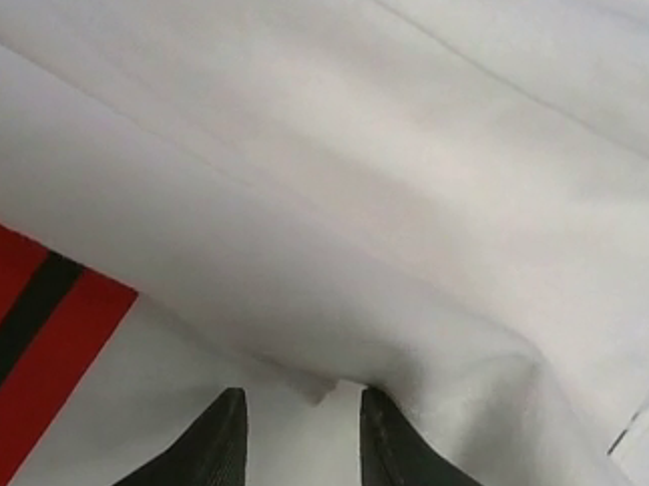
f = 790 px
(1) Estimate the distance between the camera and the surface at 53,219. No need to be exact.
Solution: Roughly 13 centimeters from the viewpoint.
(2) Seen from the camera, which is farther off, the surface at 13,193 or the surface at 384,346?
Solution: The surface at 384,346 is further.
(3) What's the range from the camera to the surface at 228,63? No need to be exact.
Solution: Roughly 13 centimeters from the viewpoint.
